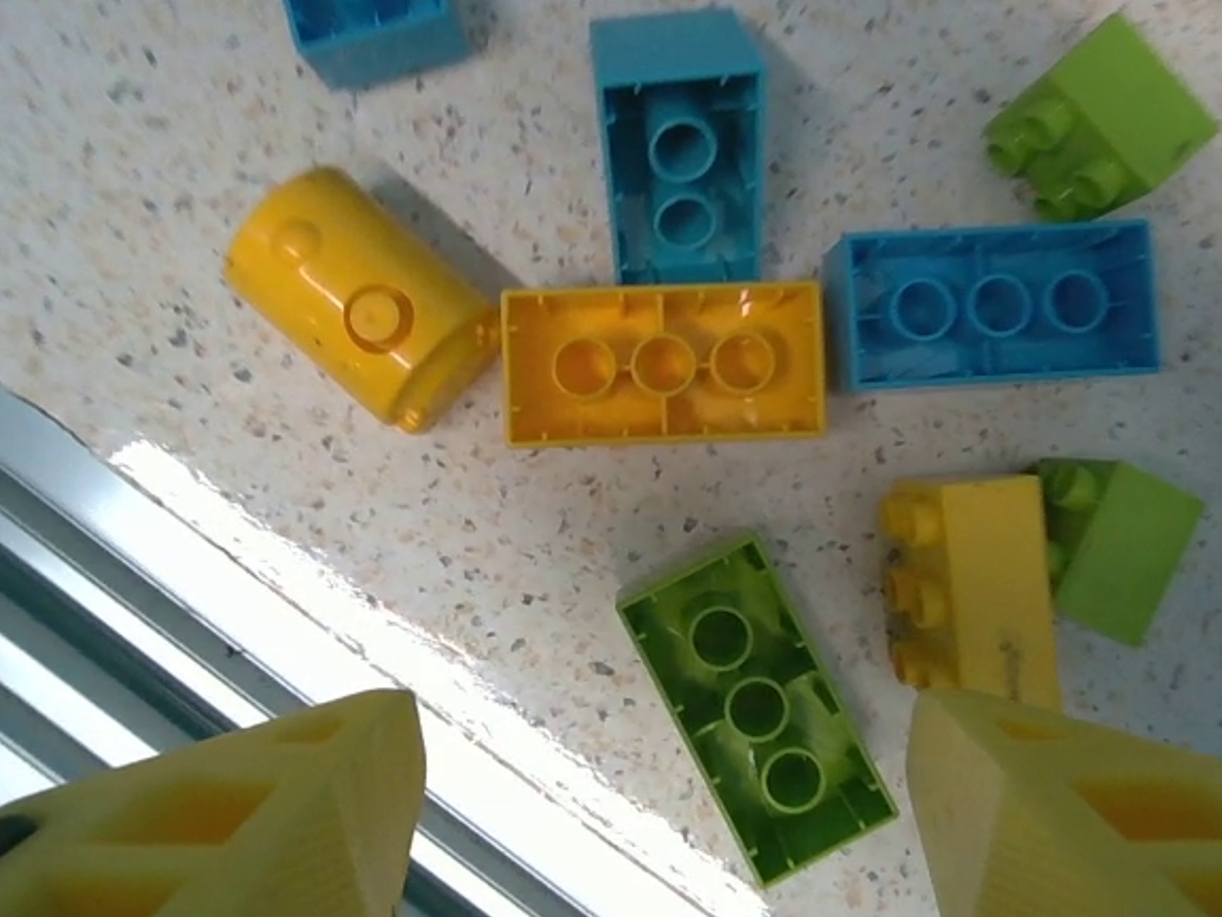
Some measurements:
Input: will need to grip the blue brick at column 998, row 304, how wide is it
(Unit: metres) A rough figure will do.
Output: 0.03 m
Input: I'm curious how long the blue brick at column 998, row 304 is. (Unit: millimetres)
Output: 66 mm
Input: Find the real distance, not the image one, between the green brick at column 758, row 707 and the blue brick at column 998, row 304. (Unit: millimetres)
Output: 96 mm
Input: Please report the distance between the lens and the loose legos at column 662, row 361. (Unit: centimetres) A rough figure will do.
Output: 17 cm
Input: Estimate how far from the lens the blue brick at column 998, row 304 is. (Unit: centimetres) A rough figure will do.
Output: 17 cm
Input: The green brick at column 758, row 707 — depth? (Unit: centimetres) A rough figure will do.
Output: 17 cm
